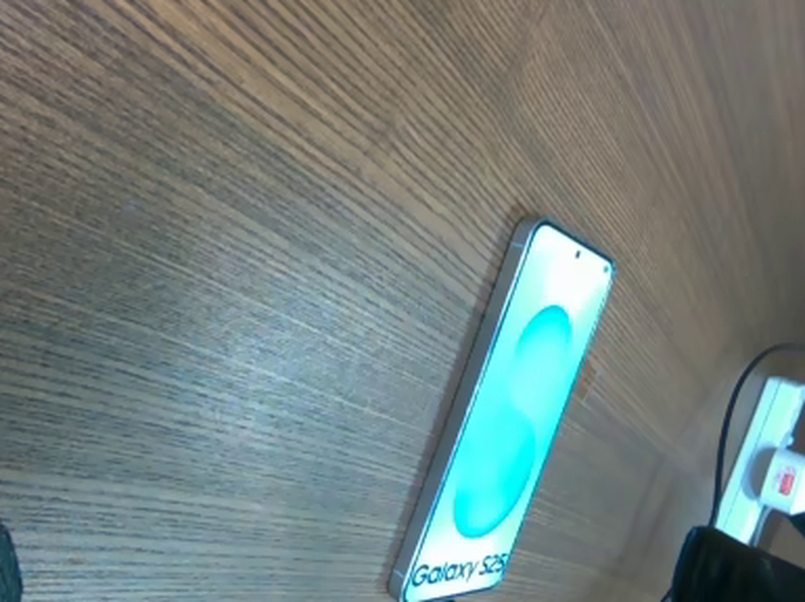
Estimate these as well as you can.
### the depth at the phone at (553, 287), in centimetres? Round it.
approximately 25 centimetres

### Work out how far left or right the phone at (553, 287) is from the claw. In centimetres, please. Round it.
right by 7 centimetres

